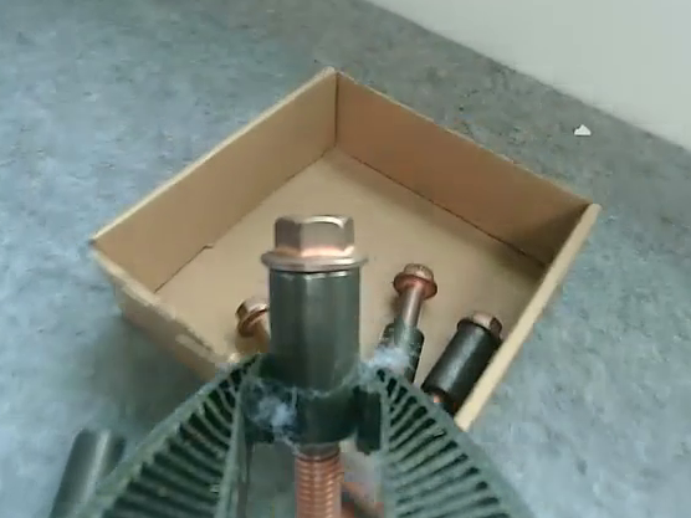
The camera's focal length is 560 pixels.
Would the dark sleeve seen at [310, 319] be more than 63 millimeters from the camera in this shot? (Y/N) Answer: Y
Do you think point [286, 158] or the bolt seen at [313, 236] is closer to the camera? Answer: bolt seen at [313, 236]
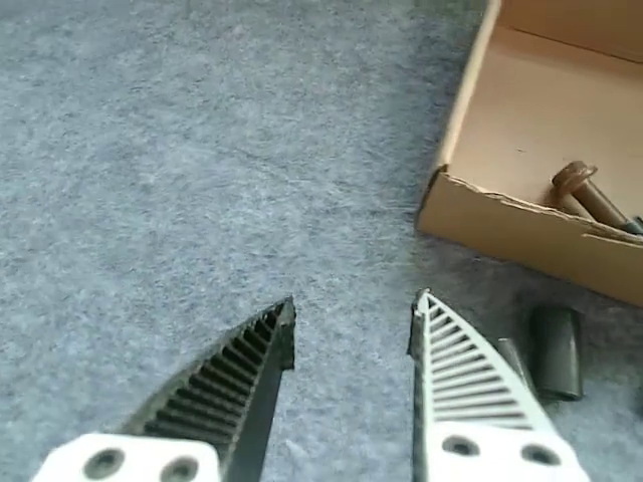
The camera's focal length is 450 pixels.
Would the loose black sleeve seen at [556, 351] be more than 400 millimeters from the camera in this shot? (Y/N) Answer: N
Do you think point [288, 71] or point [167, 339] is closer to the camera? Answer: point [167, 339]
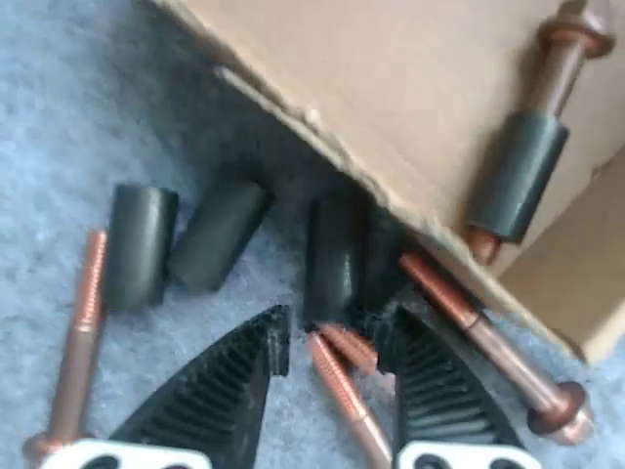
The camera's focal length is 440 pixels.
Would point [214, 176] be more than 200 millimeters from the camera in this shot? (Y/N) Answer: N
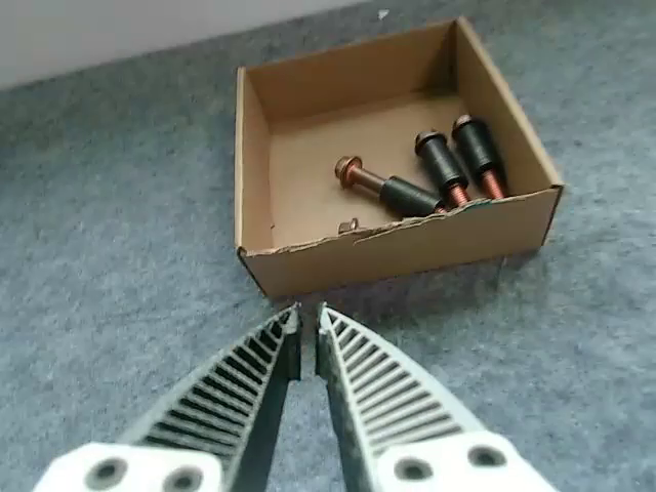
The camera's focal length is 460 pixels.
Would the box seen at [400, 251] be more than 100 millimeters from the camera in this shot? (Y/N) Answer: Y
